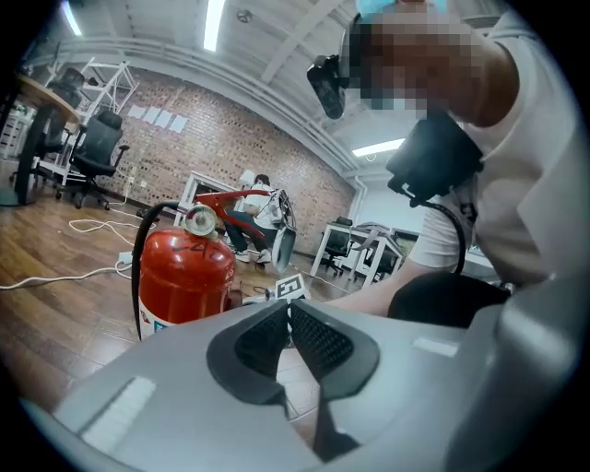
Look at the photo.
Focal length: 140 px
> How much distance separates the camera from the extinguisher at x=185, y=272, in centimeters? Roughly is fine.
around 11 centimeters
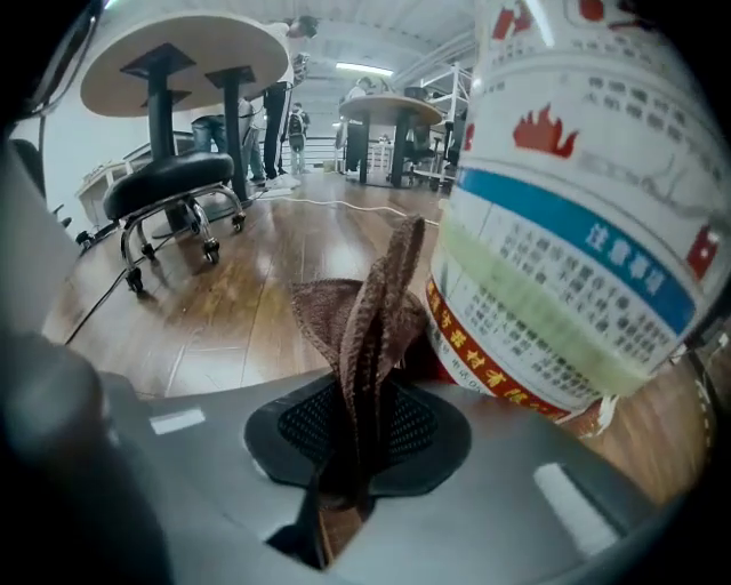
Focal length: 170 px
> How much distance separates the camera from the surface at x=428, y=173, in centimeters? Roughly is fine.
around 216 centimeters
